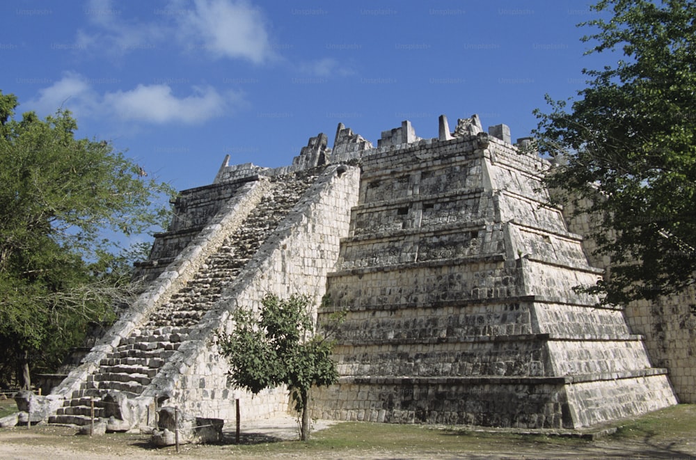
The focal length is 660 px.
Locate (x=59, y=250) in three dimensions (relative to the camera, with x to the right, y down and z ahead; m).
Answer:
(-8.31, 0.60, 18.94)

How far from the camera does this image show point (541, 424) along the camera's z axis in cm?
1248

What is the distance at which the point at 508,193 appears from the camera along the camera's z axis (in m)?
16.9

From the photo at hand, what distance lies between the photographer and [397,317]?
15680 mm

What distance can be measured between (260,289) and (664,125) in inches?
374

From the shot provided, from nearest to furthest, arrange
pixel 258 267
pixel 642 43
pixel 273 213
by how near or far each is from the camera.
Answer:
pixel 642 43 → pixel 258 267 → pixel 273 213

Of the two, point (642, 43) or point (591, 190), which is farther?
point (591, 190)

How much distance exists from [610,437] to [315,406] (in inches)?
262

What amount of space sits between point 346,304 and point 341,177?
4271 mm

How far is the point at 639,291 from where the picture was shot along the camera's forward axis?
1234 cm

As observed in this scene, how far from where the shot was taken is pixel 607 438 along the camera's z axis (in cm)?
1188

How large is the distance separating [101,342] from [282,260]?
495 centimetres

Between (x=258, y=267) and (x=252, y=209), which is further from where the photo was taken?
(x=252, y=209)

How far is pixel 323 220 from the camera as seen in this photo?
18.2 m

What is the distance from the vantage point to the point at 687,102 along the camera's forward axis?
11047 mm

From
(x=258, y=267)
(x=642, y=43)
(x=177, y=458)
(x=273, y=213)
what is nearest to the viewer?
(x=177, y=458)

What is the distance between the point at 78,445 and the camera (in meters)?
11.8

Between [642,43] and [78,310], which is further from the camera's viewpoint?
[78,310]

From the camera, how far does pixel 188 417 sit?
12.1 metres

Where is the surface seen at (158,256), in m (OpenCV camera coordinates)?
(-6.56, 0.91, 22.72)

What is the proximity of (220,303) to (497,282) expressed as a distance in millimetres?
6473

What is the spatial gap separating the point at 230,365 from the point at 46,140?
30.0ft

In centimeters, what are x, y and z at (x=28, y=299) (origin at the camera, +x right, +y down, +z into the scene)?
(-816, 178, 1681)
